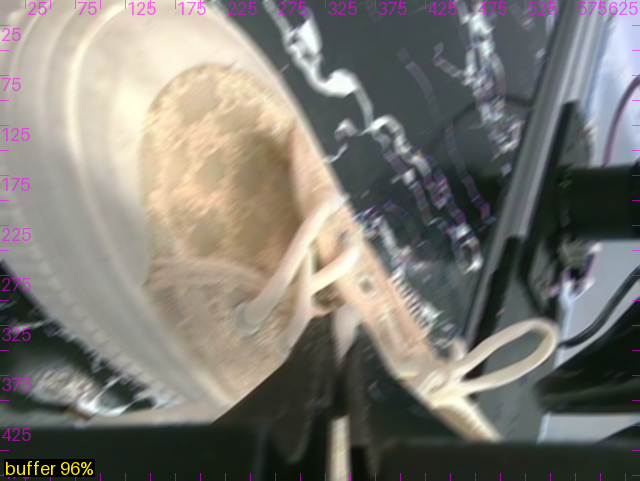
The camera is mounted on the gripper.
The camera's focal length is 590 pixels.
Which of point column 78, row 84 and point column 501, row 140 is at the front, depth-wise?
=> point column 78, row 84
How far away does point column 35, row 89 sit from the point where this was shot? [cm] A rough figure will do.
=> 12 centimeters
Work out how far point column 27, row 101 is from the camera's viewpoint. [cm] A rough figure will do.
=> 12 centimeters
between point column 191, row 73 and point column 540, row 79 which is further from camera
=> point column 540, row 79
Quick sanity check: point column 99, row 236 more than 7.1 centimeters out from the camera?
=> yes
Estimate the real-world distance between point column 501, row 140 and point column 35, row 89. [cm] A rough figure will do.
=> 35 centimeters
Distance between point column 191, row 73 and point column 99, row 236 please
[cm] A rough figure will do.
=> 5 centimeters
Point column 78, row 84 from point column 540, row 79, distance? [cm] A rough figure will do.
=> 44 centimeters
